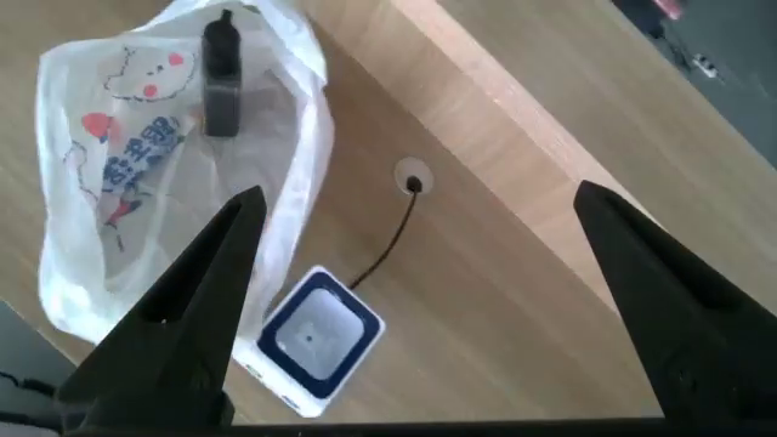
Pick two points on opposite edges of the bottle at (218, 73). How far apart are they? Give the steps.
Actual size ~ 3.2 cm
Opposite edges: (204, 74), (240, 72)
Apparent size = sqrt((240 - 204)**2 + (74 - 72)**2) = 36 px
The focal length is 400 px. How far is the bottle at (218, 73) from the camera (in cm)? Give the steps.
Depth = focal length * actual size / apparent size = 400 * 3.2 / 36 = 35.6 cm
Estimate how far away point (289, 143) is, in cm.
44.8
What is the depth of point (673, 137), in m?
0.333
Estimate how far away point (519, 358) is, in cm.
50.8
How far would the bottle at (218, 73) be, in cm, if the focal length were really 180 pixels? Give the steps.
Depth = focal length * actual size / apparent size = 180 * 3.2 / 36 = 16.0 cm
